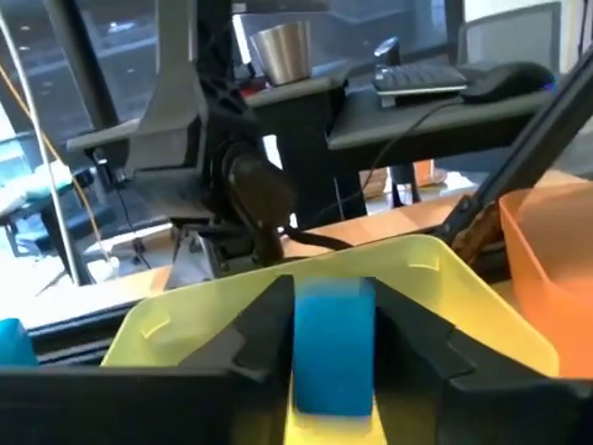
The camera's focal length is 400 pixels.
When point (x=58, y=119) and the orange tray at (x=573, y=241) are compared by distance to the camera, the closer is the orange tray at (x=573, y=241).
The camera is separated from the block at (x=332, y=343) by 78 mm.
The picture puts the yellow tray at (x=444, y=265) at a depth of 221 mm.
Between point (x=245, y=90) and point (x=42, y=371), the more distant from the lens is point (x=245, y=90).
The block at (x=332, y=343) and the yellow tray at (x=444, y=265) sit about 160 mm from each other.
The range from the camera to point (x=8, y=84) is 2575 mm.
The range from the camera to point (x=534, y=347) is 146 mm.
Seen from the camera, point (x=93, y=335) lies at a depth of 316 mm.
